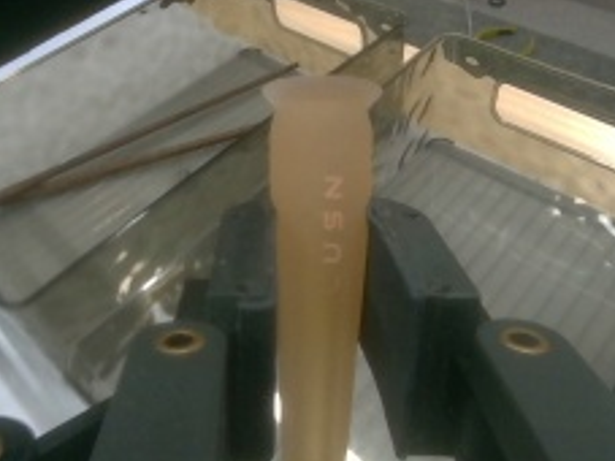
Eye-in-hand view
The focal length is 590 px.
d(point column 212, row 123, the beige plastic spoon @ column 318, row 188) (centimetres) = 33.5
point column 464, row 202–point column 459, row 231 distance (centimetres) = 2.3
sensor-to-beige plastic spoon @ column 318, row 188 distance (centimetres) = 8.2
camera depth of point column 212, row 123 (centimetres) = 40.3
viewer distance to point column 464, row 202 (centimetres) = 34.4
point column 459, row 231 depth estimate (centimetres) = 33.0
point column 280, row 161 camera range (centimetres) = 8.5
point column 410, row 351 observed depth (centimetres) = 7.3
